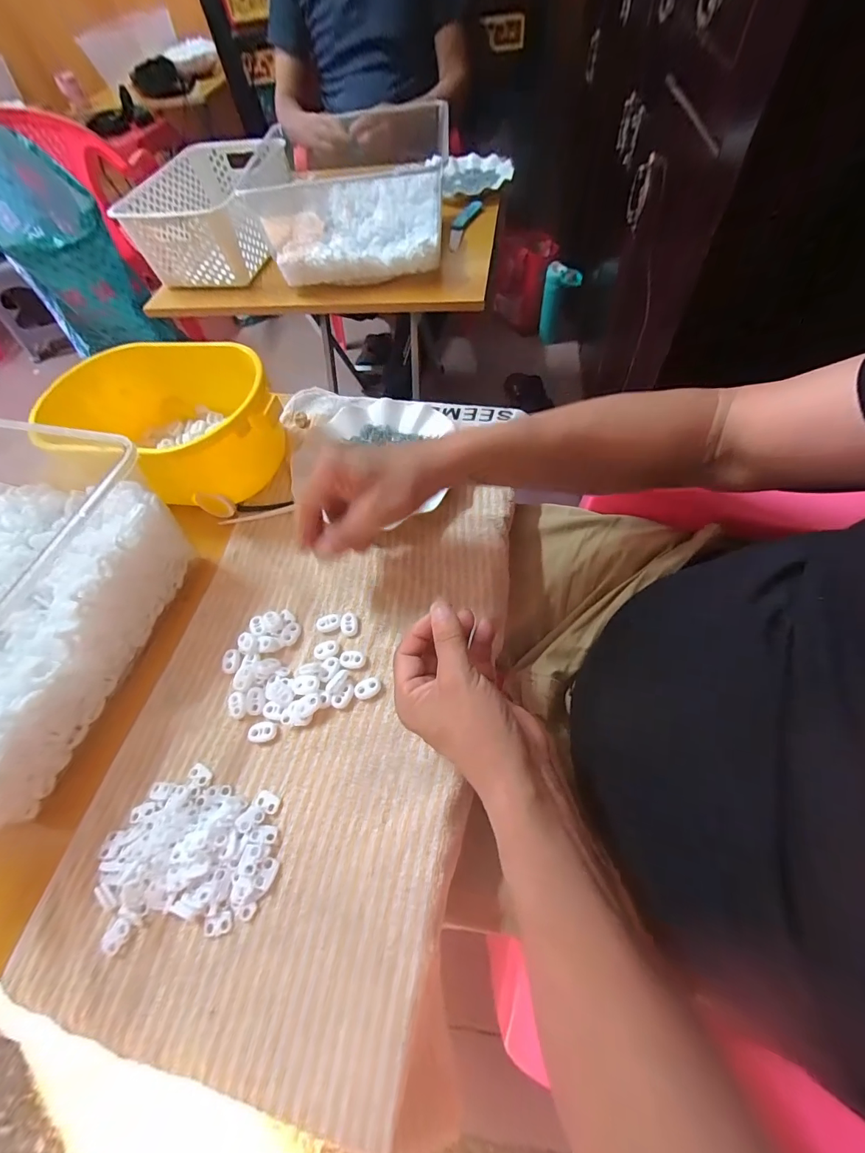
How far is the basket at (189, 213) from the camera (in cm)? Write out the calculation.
Endpoints: (108, 213), (252, 215)
Actual size ~ 25.9 cm
Size in the image = sqrt((252 - 108)**2 + (215 - 213)**2) = 144 px
Focal length ~ 410 px
Depth = focal length * actual size / size in the image = 410 * 25.9 / 144 = 73.7 cm
